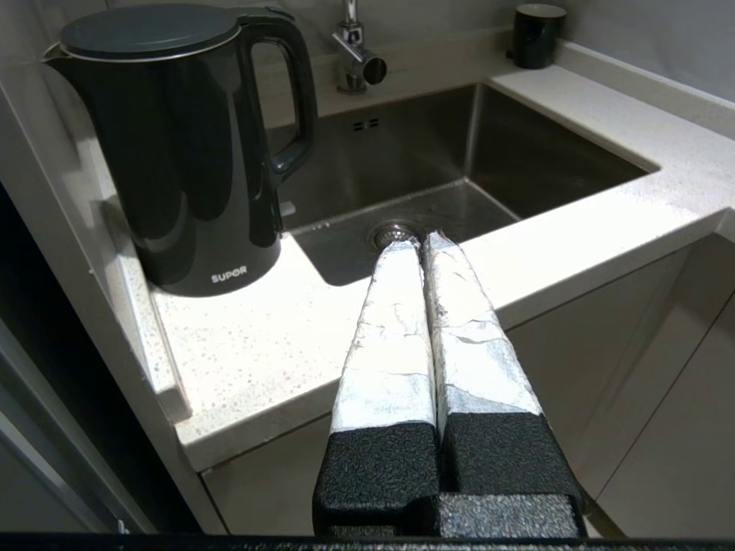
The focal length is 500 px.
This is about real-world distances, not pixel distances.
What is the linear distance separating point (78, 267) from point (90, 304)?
23mm

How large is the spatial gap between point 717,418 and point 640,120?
1.457 feet

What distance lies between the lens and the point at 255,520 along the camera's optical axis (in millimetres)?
471

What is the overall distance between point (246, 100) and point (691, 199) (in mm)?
536

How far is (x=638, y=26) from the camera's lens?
2.498 feet

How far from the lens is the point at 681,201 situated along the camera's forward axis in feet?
1.945

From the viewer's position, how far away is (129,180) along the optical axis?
358mm

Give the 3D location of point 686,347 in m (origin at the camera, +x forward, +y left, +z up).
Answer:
(0.695, -0.453, -0.102)

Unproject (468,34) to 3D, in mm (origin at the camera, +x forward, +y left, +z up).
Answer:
(919, -186, 447)

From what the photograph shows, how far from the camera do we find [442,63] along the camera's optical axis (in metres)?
0.902

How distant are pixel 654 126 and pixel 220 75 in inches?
25.14

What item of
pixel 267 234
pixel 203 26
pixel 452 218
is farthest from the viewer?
pixel 452 218

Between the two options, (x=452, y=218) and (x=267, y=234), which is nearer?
(x=267, y=234)

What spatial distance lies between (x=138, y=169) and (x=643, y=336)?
0.725m

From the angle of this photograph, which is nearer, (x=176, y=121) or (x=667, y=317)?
(x=176, y=121)

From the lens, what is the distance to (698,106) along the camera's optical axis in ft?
2.390

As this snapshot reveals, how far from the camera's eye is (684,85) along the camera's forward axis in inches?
29.15

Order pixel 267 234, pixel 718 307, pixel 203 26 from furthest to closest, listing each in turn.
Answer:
pixel 718 307, pixel 267 234, pixel 203 26

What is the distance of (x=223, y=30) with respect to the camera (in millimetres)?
320

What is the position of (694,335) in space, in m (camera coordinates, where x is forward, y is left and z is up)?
(0.675, -0.452, -0.083)

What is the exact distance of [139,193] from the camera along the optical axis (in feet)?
1.191

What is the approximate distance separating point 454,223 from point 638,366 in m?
0.383
